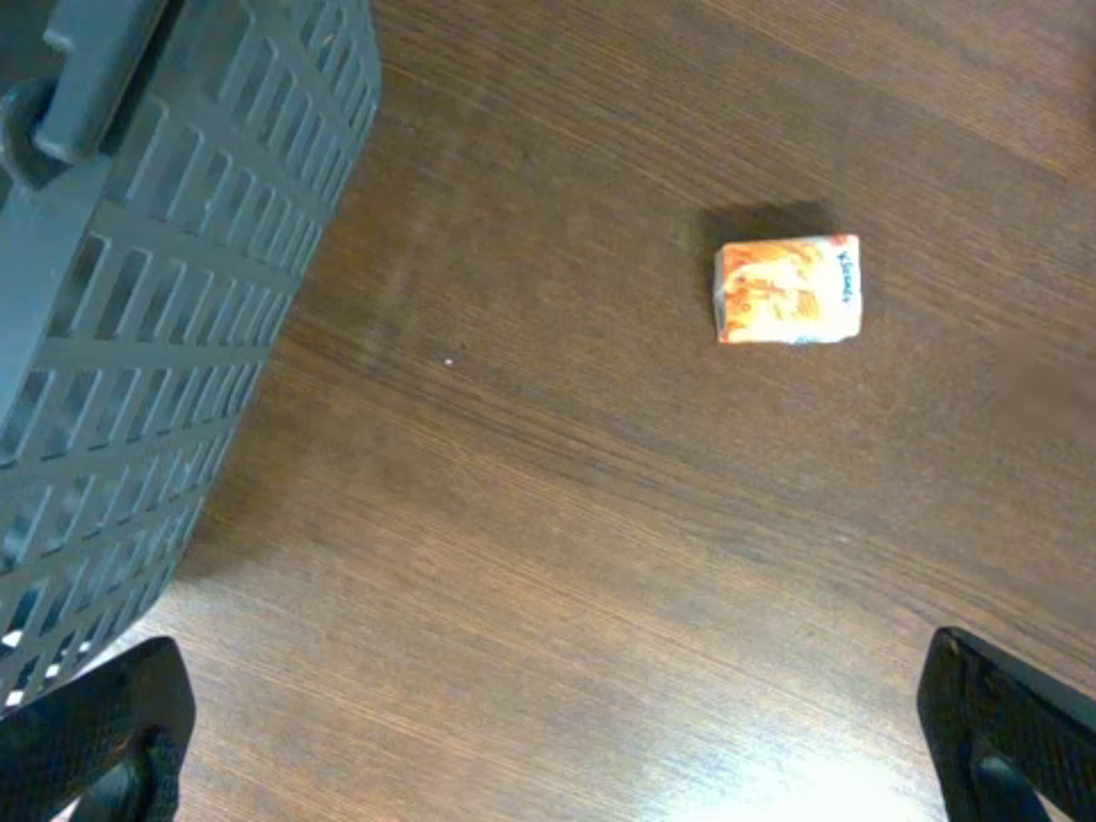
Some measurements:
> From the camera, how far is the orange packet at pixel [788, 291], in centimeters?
39.5cm
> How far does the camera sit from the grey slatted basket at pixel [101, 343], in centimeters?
21.0cm
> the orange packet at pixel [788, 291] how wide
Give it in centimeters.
5.5cm
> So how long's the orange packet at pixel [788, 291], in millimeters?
79mm
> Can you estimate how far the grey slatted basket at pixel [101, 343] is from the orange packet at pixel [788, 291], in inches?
12.5in
